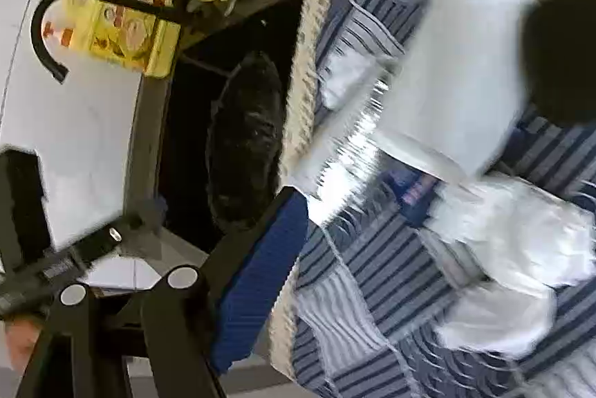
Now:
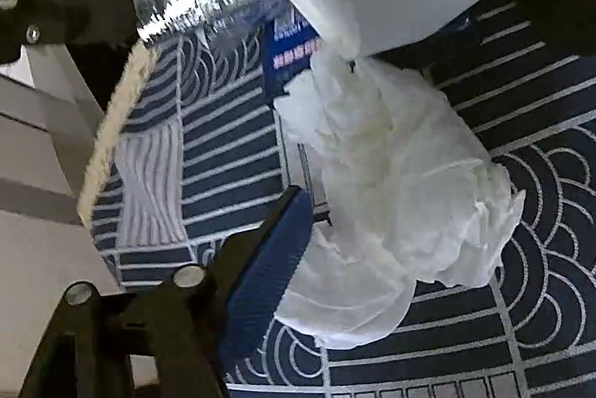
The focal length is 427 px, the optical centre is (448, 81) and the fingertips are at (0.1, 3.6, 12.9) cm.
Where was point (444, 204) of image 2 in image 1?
[549, 238]
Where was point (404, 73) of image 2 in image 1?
[494, 180]
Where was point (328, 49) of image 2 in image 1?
[448, 184]
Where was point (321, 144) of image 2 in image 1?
[466, 236]
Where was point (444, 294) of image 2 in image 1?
[571, 288]
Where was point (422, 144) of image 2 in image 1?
[523, 211]
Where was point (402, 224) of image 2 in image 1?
[531, 259]
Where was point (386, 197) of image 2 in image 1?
[516, 248]
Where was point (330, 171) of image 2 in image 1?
[476, 249]
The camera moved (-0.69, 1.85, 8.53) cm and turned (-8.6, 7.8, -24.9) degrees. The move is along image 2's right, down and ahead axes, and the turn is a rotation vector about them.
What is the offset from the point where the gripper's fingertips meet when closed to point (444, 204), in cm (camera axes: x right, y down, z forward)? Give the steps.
Same point in image 1: (549, 238)
Lens distortion: too large to triangulate
Depth ≈ 11.4 cm
Right of the camera = (x - centre x) · depth / focal length = (444 - 448) · 11.4 / 427 = -0.1 cm
Down from the camera = (y - centre y) · depth / focal length = (204 - 81) · 11.4 / 427 = 3.3 cm
From the fingertips = (right, down, depth) - fingertips = (-0.1, 3.3, 11.4) - (0.1, 3.6, 12.9) = (-0.2, -0.3, -1.5) cm
If I closed now, would that point be between the fingertips? yes
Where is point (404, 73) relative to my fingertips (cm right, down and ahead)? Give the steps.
Same point in image 1: (494, 180)
Lens distortion: small
Without the rotation = (494, 180) rotated by (8.6, -7.8, 24.9) degrees = (406, 114)
Disparity in y = 114 - 73 = 41 px
Pixels from centre = 114 - 81 = 33 px
Depth = (focal length · move down - pixels from centre · move ahead) / disparity = (427 · 1.85 - 33 · 8.53) / 41 = (789.95 - 281.49) / 41 = 508.46 / 41 = 12.4 cm
Right of the camera = (x - centre x) · depth / focal length = (404 - 448) · 12.4 / 427 = -1.3 cm
Down from the camera = (y - centre y) · depth / focal length = (73 - 81) · 12.4 / 427 = -0.2 cm
From the fingertips = (right, down, depth) - fingertips = (-1.3, -0.2, 12.4) - (0.1, 3.6, 12.9) = (-1.4, -3.8, -0.5) cm
If I closed now, would that point be between the fingertips? no
